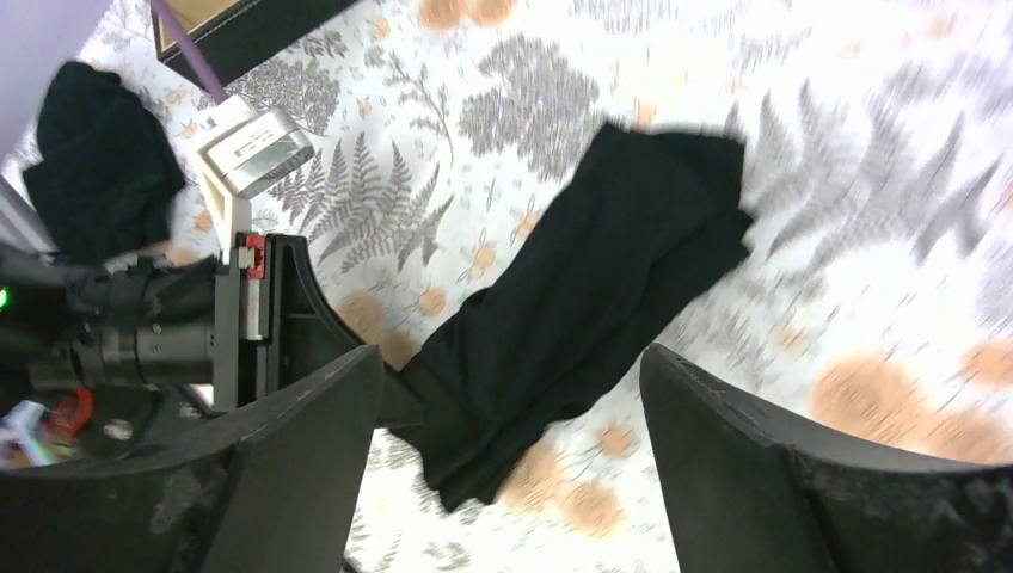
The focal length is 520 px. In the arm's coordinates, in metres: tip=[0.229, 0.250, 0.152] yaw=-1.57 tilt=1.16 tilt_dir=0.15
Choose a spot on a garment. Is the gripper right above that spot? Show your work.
Garment: pixel (631, 247)
Going straight down, the gripper lands at: (592, 389)
Gap right in the image ≈ 0.024 m
Gap up in the image ≈ 0.074 m
Image right, in the arm's axes = (cos(yaw), sin(yaw)) = (cos(-1.57), sin(-1.57)) = (0.001, -1.000)
Image up, in the arm's axes = (-sin(yaw), cos(yaw)) = (1.000, 0.001)
Move = gap right × image right + gap up × image up = 0.024 × (0.001, -1.000) + 0.074 × (1.000, 0.001) = (0.074, -0.024) m
Goal = tip + move = (0.229, 0.250) + (0.074, -0.024) = (0.303, 0.226) m
Length of the move = √(0.074² + (-0.024)²) = 0.078 m
Lined up (within 0.02 m)? 0.078 ≥ 0.02, so no
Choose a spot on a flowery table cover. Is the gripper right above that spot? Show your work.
Flowery table cover: pixel (448, 94)
Going straight down, the gripper lands at: (592, 389)
Gap right in the image ≈ -0.093 m
Gap up in the image ≈ 0.204 m
Image right, in the arm's axes = (cos(yaw), sin(yaw)) = (cos(-1.57), sin(-1.57)) = (0.001, -1.000)
Image up, in the arm's axes = (-sin(yaw), cos(yaw)) = (1.000, 0.001)
Move = gap right × image right + gap up × image up = -0.093 × (0.001, -1.000) + 0.204 × (1.000, 0.001) = (0.204, 0.093) m
Goal = tip + move = (0.229, 0.250) + (0.204, 0.093) = (0.433, 0.343) m
Length of the move = √(0.204² + 0.093²) = 0.224 m
Lined up (within 0.02 m)? 0.224 ≥ 0.02, so no
